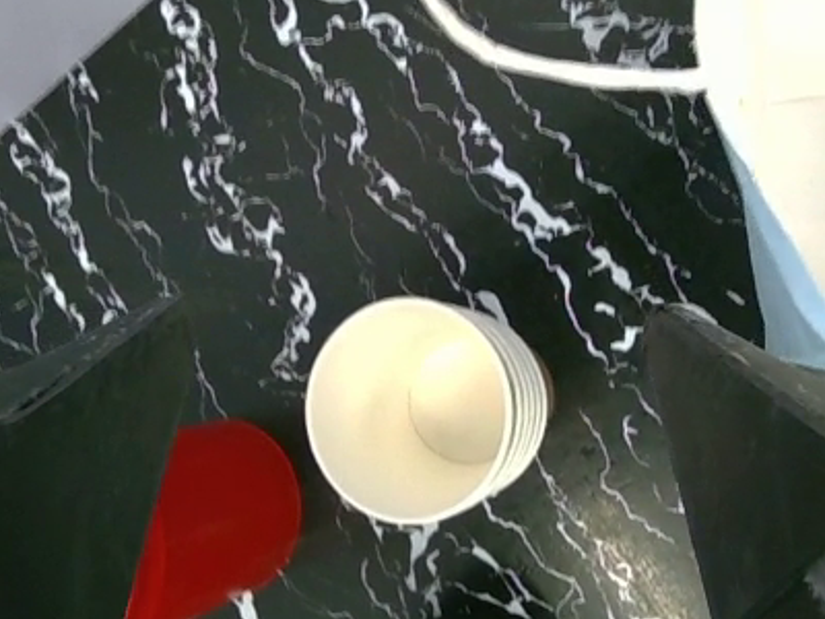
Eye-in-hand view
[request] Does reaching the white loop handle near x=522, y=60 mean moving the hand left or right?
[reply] right
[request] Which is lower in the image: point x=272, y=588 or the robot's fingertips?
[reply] In the image, point x=272, y=588 appears lower than the robot's fingertips.
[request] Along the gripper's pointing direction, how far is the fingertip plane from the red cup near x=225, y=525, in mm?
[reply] 67 mm ahead.
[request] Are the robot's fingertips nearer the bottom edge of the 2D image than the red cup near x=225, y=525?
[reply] No.
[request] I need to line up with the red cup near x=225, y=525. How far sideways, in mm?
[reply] It comes to 105 mm to the left.
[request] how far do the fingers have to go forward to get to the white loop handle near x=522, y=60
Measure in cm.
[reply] Around 30.7 cm forward.
